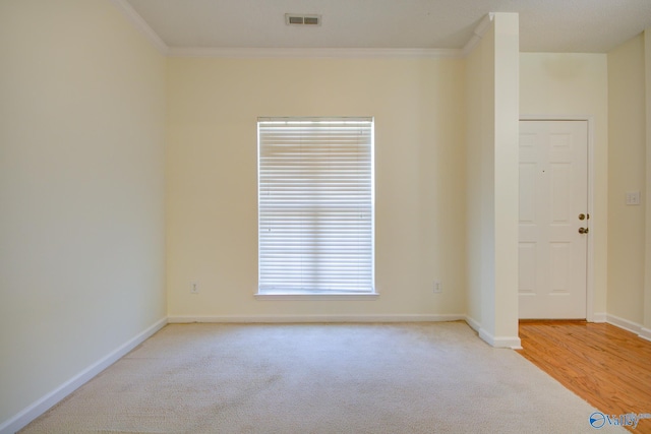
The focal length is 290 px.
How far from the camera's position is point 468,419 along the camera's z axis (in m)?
1.55

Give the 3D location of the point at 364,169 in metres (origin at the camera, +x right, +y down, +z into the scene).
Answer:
(0.40, -0.49, 2.97)

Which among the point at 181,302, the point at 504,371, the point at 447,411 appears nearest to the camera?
the point at 447,411

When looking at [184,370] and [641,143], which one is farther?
[641,143]

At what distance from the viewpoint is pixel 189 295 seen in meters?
2.94

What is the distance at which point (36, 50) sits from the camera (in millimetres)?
1605

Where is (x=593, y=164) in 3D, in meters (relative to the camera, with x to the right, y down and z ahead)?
(2.75, -0.54, 2.97)

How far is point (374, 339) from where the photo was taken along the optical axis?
2.53 metres

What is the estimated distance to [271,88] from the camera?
2916mm

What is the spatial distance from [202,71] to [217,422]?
297 cm

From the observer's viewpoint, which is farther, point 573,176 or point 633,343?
point 573,176

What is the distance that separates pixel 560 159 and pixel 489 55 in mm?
1413

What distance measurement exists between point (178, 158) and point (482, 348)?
3278 millimetres

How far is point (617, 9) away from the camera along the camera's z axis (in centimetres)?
233

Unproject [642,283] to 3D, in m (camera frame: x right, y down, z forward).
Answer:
(2.96, 0.62, 2.71)

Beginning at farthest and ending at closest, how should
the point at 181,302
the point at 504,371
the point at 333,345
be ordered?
the point at 181,302 → the point at 333,345 → the point at 504,371

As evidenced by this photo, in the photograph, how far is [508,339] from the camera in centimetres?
239

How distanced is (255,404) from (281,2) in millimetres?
2822

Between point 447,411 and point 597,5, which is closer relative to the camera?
point 447,411

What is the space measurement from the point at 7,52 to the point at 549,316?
4.63 m

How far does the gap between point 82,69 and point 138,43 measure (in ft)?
2.52

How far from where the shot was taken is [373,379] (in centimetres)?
192

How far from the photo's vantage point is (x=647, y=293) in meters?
2.62
